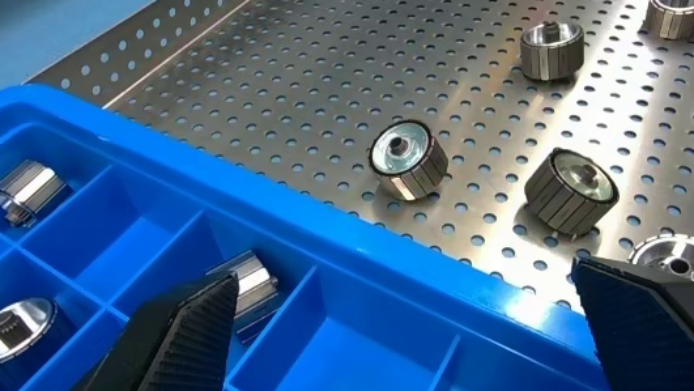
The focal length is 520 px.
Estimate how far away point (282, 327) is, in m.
0.19
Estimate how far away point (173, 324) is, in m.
0.08
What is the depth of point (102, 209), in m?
0.24
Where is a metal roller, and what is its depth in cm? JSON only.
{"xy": [569, 192], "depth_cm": 24.4}
